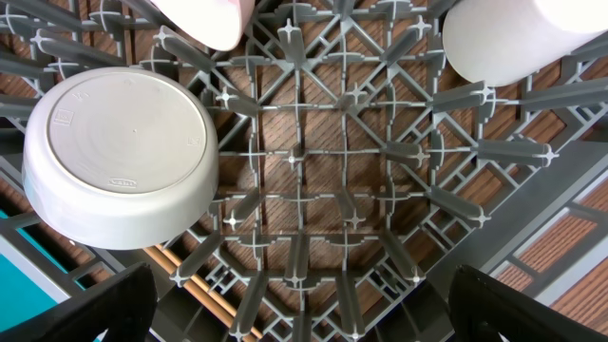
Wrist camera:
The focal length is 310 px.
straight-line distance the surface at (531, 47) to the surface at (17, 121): 38.3 cm
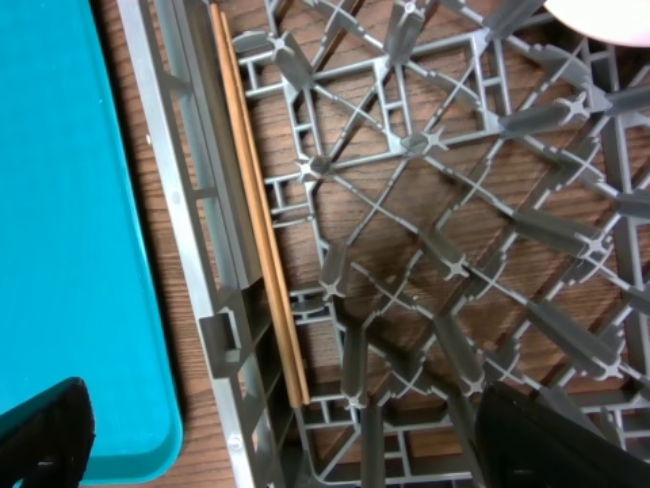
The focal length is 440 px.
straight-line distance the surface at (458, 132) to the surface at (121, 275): 24.1 cm
